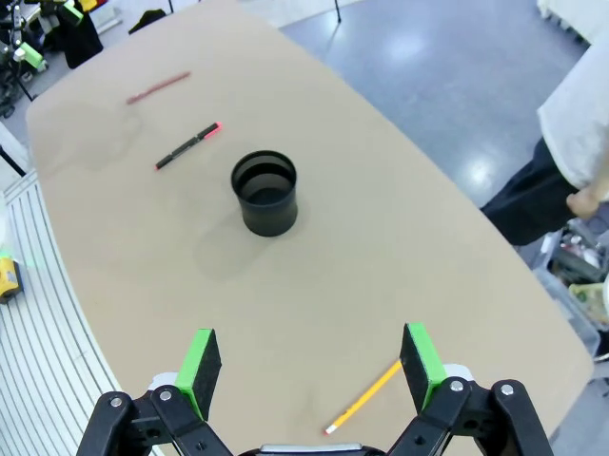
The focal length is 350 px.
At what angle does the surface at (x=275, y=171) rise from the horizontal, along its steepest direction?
roughly 84 degrees

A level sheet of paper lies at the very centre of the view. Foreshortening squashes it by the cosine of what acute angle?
roughly 23 degrees

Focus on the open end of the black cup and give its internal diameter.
roughly 7.5cm

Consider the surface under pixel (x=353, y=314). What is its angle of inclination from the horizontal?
roughly 0 degrees

